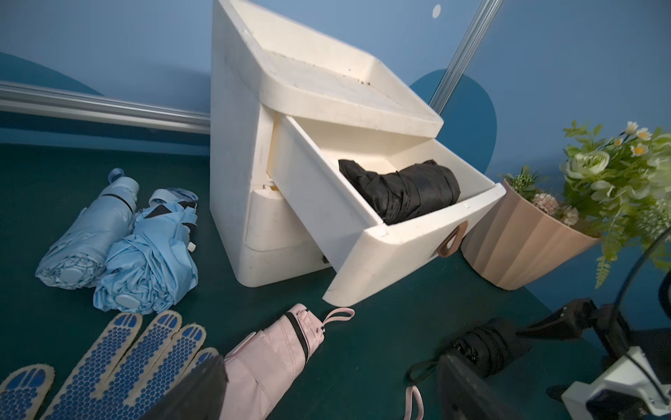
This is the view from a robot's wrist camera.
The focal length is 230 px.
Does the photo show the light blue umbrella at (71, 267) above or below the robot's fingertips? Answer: above
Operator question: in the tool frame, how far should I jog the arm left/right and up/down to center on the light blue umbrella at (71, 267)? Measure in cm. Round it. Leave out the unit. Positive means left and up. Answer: [26, -5]
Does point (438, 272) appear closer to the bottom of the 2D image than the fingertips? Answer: no
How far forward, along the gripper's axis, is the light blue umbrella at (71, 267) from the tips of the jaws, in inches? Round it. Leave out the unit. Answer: 5
